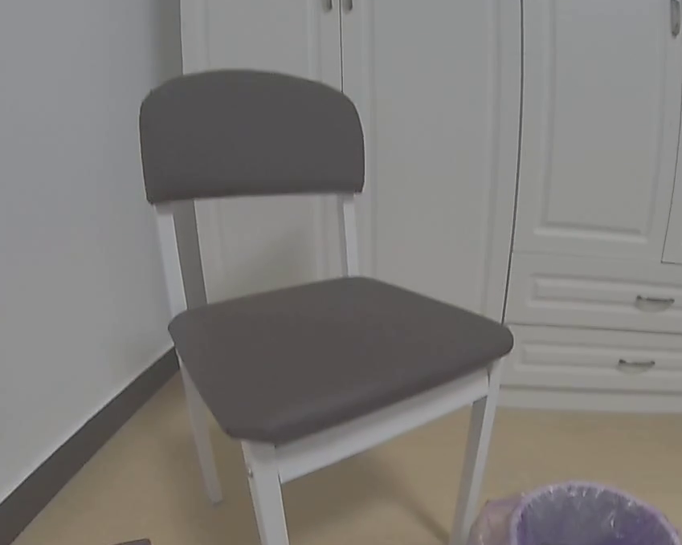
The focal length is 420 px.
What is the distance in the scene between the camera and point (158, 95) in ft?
1.880

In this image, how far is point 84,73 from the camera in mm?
909

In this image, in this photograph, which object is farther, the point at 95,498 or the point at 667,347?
the point at 667,347

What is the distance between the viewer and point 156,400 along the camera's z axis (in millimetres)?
1153

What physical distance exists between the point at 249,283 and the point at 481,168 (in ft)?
2.099

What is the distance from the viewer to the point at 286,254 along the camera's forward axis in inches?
41.31

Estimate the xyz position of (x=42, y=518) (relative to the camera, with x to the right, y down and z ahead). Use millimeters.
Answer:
(-645, 499, 664)

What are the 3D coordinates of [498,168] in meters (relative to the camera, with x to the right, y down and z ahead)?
(0.354, -0.244, 0.916)

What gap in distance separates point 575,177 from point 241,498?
1028mm

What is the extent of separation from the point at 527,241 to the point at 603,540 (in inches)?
26.49

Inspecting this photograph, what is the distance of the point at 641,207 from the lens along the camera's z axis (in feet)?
2.859

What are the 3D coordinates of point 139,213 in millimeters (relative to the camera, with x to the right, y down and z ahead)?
(-587, -188, 1159)

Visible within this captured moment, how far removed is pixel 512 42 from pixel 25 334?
1215 millimetres

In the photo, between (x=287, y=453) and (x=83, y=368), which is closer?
(x=287, y=453)

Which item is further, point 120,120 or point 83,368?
point 120,120

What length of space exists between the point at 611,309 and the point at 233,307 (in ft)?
2.963

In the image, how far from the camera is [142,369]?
114.0 centimetres

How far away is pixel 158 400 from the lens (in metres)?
1.144

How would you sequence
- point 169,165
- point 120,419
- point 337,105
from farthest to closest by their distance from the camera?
point 120,419, point 337,105, point 169,165

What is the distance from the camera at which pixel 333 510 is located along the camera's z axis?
0.732 metres

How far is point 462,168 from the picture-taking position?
932 millimetres

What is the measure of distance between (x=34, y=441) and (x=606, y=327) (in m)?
1.388

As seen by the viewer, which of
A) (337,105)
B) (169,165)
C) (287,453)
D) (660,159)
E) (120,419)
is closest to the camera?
(287,453)
